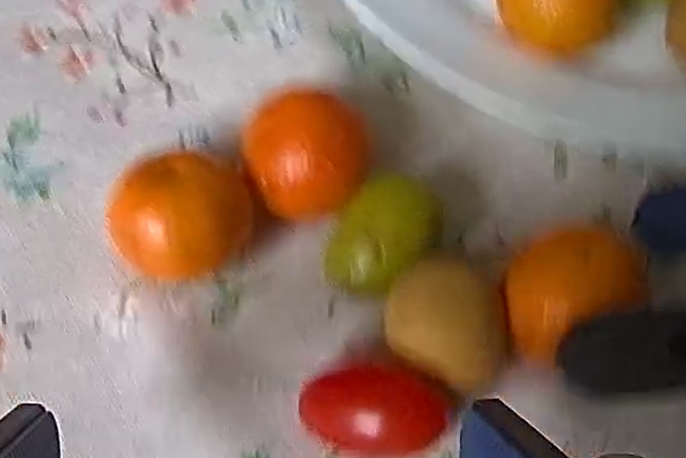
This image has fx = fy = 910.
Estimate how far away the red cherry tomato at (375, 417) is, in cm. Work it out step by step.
Physical size ≈ 2.0 cm
Opposite edges: (375, 361), (375, 456)
Size in pixels = 456 − 361 = 95 px
Distance = focal length × physical size / size in pixels = 910 × 2.0 / 95 = 19.2 cm
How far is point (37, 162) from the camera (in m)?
0.236
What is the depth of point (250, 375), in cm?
19.9
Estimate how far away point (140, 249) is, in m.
0.200
